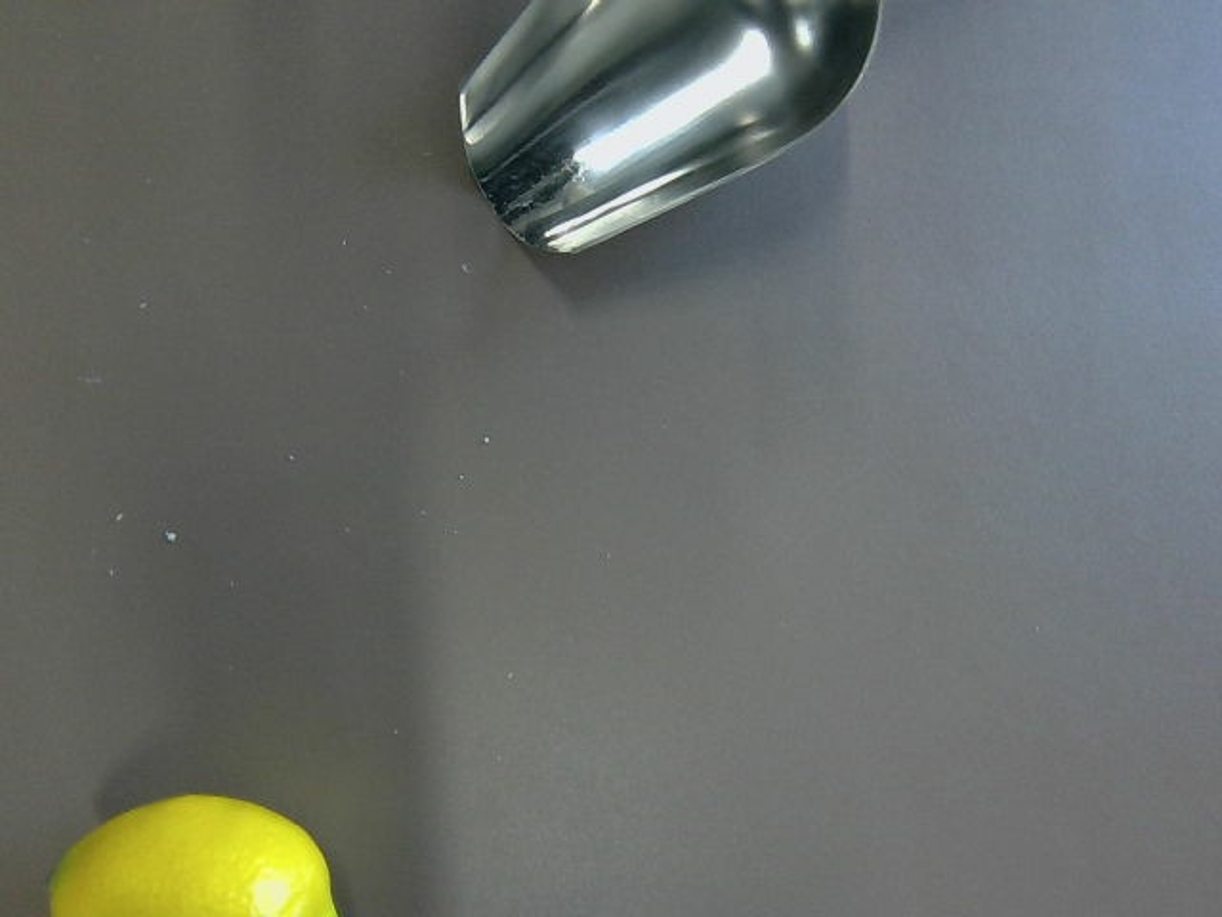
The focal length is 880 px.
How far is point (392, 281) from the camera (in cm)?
31.9
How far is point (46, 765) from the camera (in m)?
0.318
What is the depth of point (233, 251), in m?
0.316
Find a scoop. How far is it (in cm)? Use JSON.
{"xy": [650, 106], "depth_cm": 29.5}
